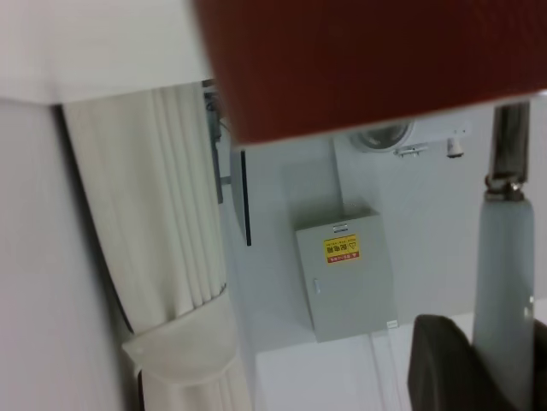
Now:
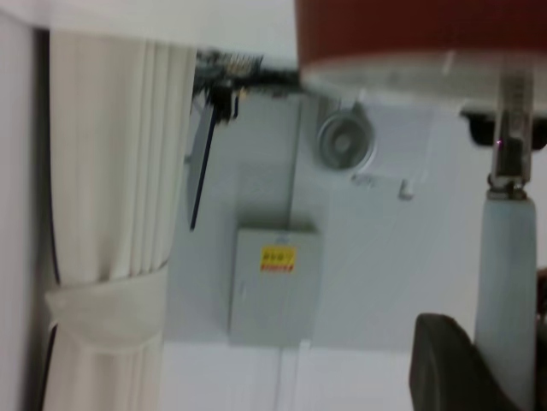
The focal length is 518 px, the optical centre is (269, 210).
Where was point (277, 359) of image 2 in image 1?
[368, 344]
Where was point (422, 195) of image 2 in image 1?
[472, 149]
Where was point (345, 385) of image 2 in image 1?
hidden
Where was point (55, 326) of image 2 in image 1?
[140, 372]
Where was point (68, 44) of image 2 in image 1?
[83, 113]
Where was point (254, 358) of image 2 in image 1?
[344, 351]
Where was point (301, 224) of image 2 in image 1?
[356, 210]
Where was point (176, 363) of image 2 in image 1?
[271, 373]
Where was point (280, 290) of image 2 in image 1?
[353, 280]
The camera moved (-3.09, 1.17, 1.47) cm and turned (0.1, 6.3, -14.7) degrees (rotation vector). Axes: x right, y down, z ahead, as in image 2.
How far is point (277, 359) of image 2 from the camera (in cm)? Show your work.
Match in image 1: (368, 344)
Lens distortion: small
With the camera's turn undone = (368, 344) rotated by (-0.1, -6.3, 14.7) degrees = (274, 357)
Parallax in x = 274 − 277 = -3 px, too small to triangulate
Estimated depth ≈ 306.5 cm
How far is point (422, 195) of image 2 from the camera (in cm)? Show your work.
Match in image 1: (472, 149)
Lens distortion: small
With the camera's turn undone = (472, 149) rotated by (-0.1, -6.3, 14.7) degrees = (418, 197)
Parallax in x = 418 − 422 = -4 px, too small to triangulate
Estimated depth ≈ 297.1 cm
